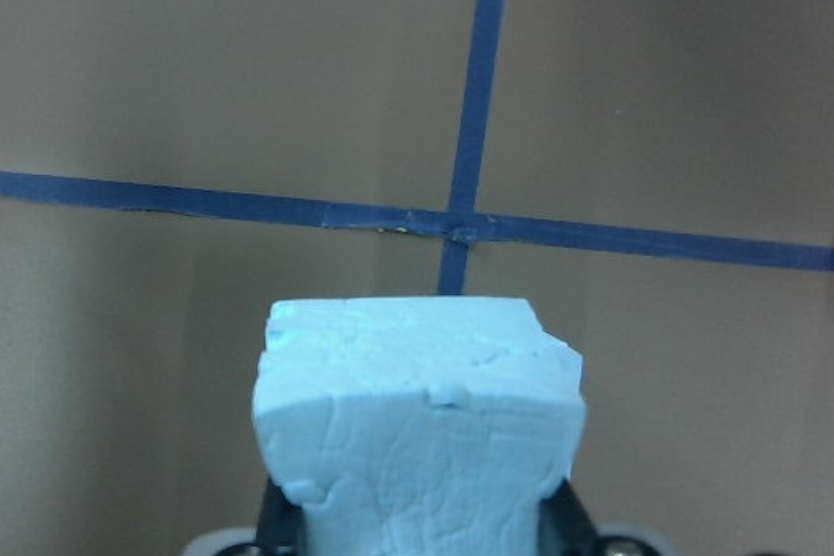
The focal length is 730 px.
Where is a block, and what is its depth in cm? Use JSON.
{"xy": [418, 420], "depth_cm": 13.3}
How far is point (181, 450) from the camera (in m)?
0.276
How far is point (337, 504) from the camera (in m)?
0.133
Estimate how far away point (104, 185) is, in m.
0.264
